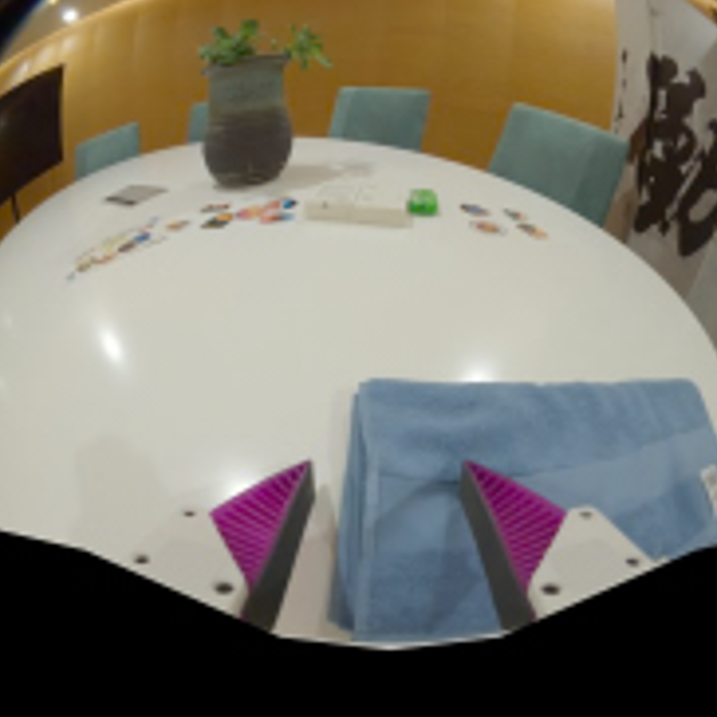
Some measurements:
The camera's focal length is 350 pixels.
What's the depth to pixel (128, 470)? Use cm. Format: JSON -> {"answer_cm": 19.4}
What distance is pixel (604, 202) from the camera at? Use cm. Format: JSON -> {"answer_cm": 79.5}
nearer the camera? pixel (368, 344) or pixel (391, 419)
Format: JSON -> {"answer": "pixel (391, 419)"}
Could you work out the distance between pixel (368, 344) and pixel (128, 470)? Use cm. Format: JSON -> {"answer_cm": 22.0}
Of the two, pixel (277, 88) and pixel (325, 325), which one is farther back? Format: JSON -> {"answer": "pixel (277, 88)"}
